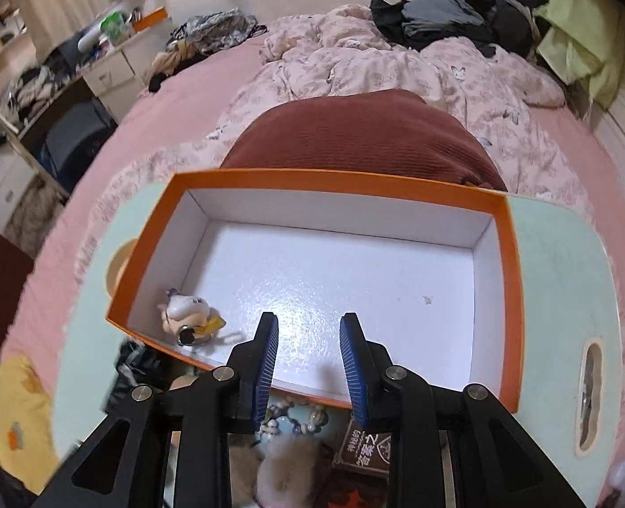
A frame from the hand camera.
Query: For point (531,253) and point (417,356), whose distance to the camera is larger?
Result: point (531,253)
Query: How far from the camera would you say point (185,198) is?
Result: roughly 7.4 inches
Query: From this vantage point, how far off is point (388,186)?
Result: roughly 5.9 inches
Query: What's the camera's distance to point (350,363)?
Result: roughly 3.5 inches
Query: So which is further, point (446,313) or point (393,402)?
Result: point (446,313)
